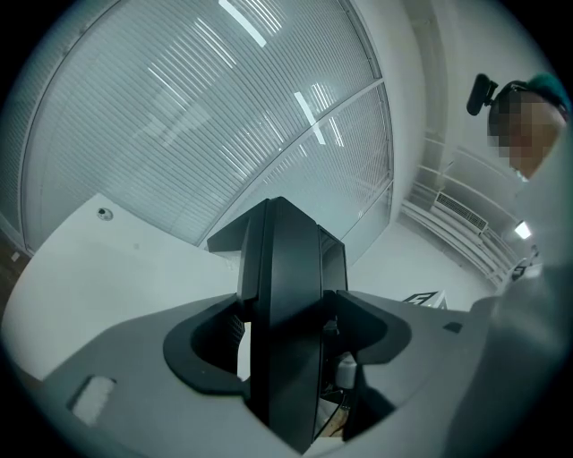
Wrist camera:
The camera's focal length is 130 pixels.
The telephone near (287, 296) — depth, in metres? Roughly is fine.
roughly 0.09 m
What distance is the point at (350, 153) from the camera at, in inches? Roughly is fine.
roughly 33 in
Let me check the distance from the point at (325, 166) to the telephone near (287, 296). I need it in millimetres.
roughly 858 mm
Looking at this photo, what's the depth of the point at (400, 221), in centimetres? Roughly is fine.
roughly 221 cm
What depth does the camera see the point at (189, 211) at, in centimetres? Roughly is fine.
roughly 54 cm
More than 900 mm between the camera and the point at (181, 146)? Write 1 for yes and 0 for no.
0
